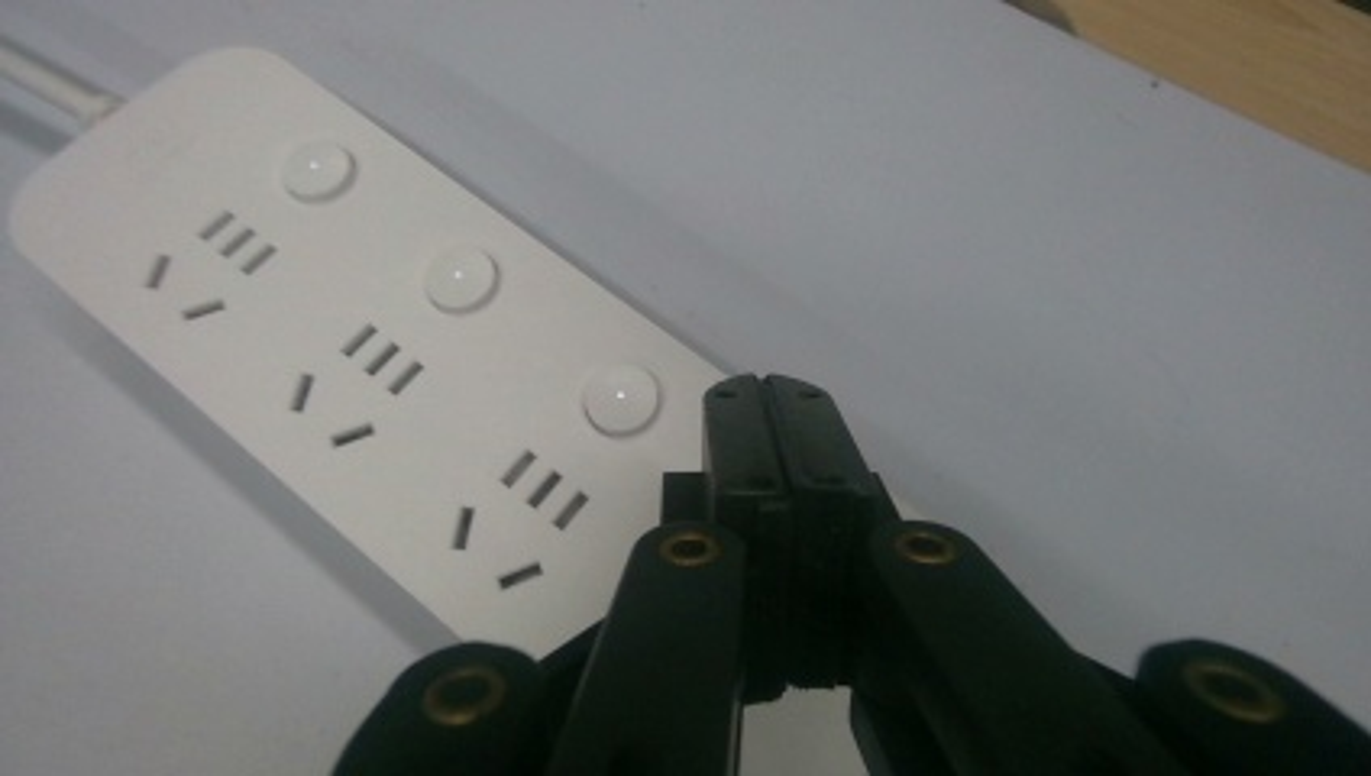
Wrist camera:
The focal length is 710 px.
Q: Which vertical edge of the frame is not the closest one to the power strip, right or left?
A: right
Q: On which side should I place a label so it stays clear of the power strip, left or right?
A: right
